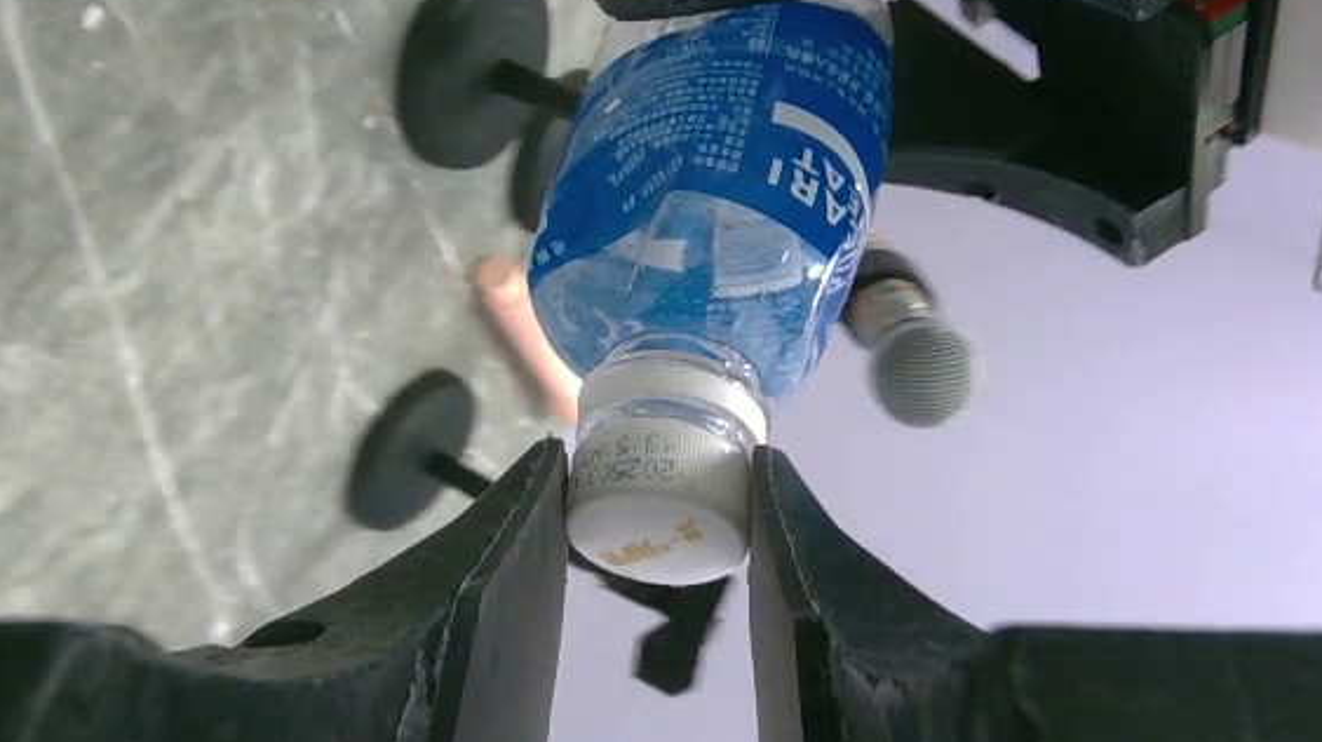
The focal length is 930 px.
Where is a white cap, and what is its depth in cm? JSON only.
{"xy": [661, 487], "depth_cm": 13.3}
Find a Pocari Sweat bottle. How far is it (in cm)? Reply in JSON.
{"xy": [707, 217], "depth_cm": 16.2}
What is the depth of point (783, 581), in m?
0.092
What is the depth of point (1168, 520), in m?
0.797
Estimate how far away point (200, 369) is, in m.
0.397
